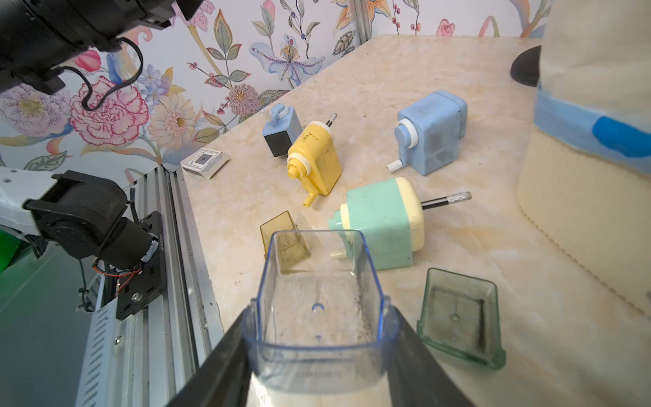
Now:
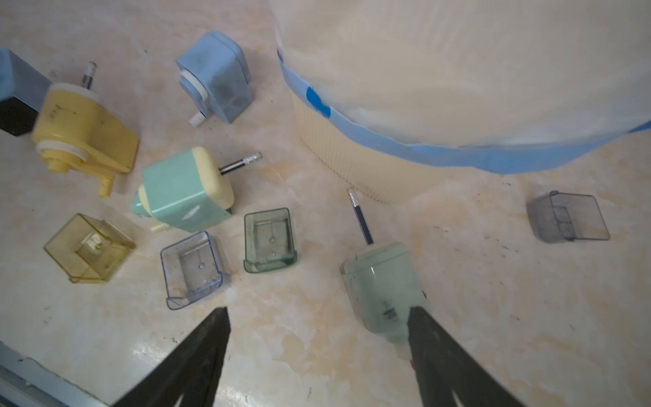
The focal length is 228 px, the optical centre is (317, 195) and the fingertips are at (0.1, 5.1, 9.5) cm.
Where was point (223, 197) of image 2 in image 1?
[419, 233]
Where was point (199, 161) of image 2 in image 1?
[403, 189]
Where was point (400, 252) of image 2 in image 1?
out of view
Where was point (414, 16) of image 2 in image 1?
out of view
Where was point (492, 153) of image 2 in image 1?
out of view
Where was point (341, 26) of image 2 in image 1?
out of view
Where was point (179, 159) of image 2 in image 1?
[382, 185]
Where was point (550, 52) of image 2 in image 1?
out of view
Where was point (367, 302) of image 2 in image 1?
out of view
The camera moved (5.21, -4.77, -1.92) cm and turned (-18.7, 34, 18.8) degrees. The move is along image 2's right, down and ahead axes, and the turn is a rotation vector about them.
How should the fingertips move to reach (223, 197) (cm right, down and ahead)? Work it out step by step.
Same point in image 1: (419, 233)
Lens distortion: small
Without the rotation = (419, 233) rotated by (18.7, -34, -18.8) degrees = (273, 146)
Disparity in y = 146 - 197 = -51 px
Pixels from centre = 146 - 195 = -49 px
Depth = (focal length * move down - pixels from centre * move ahead) / disparity = (228 * (-4.77) - (-49) * (-1.92)) / (-51) = (-1087.56 - 94.08) / (-51) = -1181.64 / (-51) = 23.2 cm
Right of the camera = (x - centre x) * depth / focal length = (223 - 317) * 23.2 / 228 = -9.6 cm
Down from the camera = (y - centre y) * depth / focal length = (197 - 195) * 23.2 / 228 = 0.2 cm
From the fingertips = (right, down, depth) - fingertips = (-9.6, 0.2, 23.2) - (0.1, 5.1, 9.5) = (-9.7, -4.9, 13.7) cm
Between the fingers? no
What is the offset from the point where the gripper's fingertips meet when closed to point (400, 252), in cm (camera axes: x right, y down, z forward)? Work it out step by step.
Same point in image 1: out of view, so can't triangulate
Depth ≈ 19.0 cm
Right of the camera ≈ 6.9 cm
Down from the camera ≈ 4.4 cm
From the fingertips = (right, down, depth) - fingertips = (6.9, 4.4, 19.0) - (0.1, 5.1, 9.5) = (6.8, -0.7, 9.5) cm
Between the fingers? no
